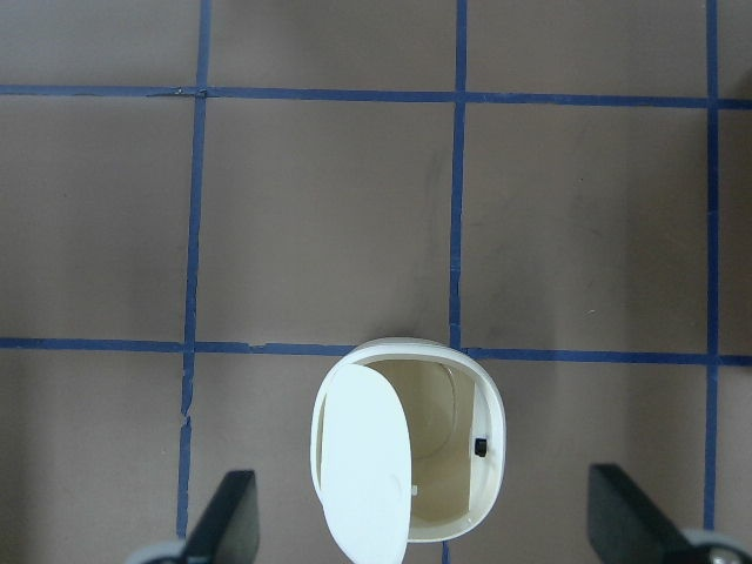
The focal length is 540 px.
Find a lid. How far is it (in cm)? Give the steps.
Location: (367, 488)
Endpoints: (321, 464), (410, 464)
Size in the image = 410 - 321 = 89 px
True size: about 6.1 cm
Depth = focal length * true size / size in the image = 540 * 6.1 / 89 = 37.0 cm
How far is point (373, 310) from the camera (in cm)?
50.0
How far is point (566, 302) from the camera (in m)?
0.50
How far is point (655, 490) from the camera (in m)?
0.49
